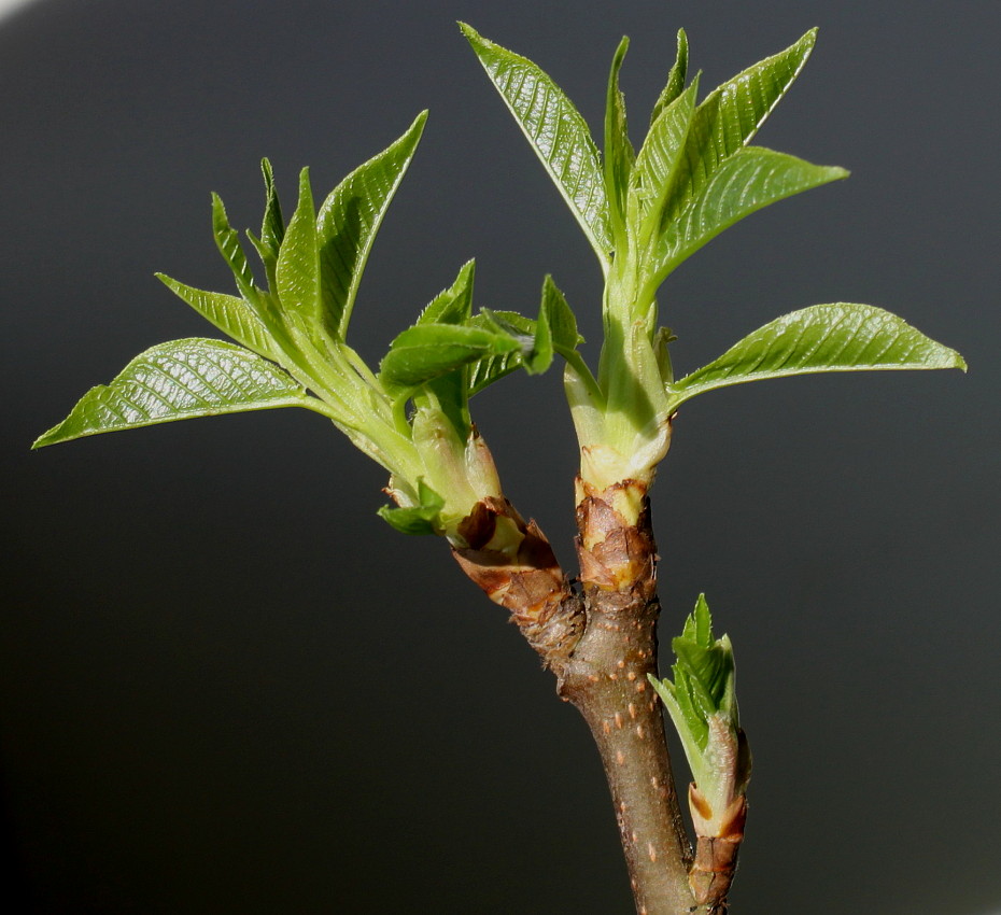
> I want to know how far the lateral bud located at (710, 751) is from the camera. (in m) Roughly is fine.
The camera is 0.15 m from the lateral bud located at (710, 751).
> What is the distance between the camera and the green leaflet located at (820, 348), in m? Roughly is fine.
0.14 m from the camera.
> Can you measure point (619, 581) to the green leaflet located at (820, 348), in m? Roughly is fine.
My estimate is 0.03 m.
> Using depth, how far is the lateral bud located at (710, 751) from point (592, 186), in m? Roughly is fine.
It's about 0.06 m.
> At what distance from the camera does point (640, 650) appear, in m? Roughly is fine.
The depth is 0.16 m.
